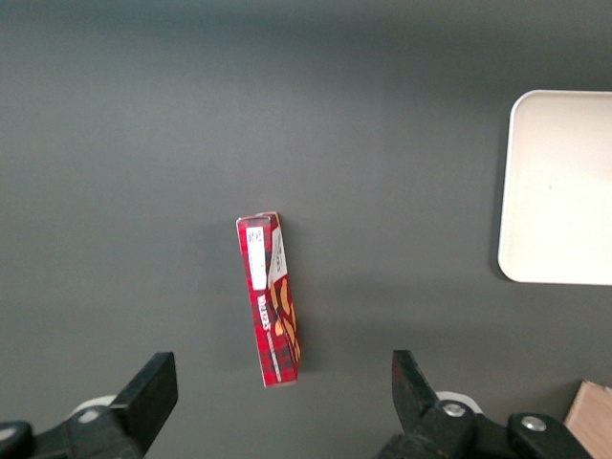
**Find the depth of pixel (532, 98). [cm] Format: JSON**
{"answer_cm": 51.1}

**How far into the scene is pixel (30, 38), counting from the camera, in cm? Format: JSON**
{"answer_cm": 51.5}

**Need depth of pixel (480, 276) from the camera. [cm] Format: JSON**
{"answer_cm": 53.9}

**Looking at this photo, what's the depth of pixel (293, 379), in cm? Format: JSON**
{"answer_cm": 48.1}

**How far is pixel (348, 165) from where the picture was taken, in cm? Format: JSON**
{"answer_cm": 52.7}

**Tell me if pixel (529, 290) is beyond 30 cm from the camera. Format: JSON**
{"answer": true}

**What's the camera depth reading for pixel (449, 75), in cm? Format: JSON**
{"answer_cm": 51.2}

